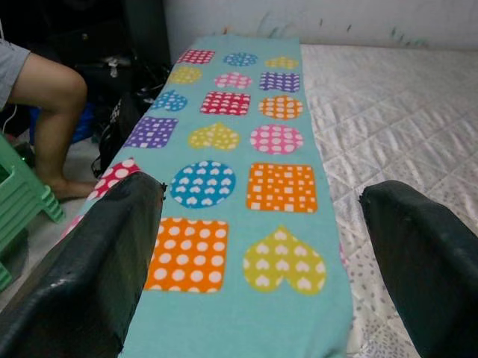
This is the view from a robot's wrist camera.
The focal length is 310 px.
1. Does the cloth at (13,55) appear to the left or to the right of the yellow-green heart at (279,256) in the frame?
(1) right
(2) left
(2) left
2. Imagine the robot picked up the cloth at (13,55) and placed it at the yellow-green heart at (279,256). Would it have moved the object closer to the camera or farther from the camera?
(1) closer
(2) farther
(1) closer
3. If the robot picked up the orange square at (188,260), which horizontal direction would it need to carry it to reach the yellow-green heart at (279,256)?
(1) right
(2) left
(1) right
4. quick one: in the image, would the cloth at (13,55) go down or up to get to the orange square at (188,260)?
(1) up
(2) down
(2) down
5. In image coordinates, must the cloth at (13,55) move up or down to reach the yellow-green heart at (279,256)?
(1) up
(2) down
(2) down
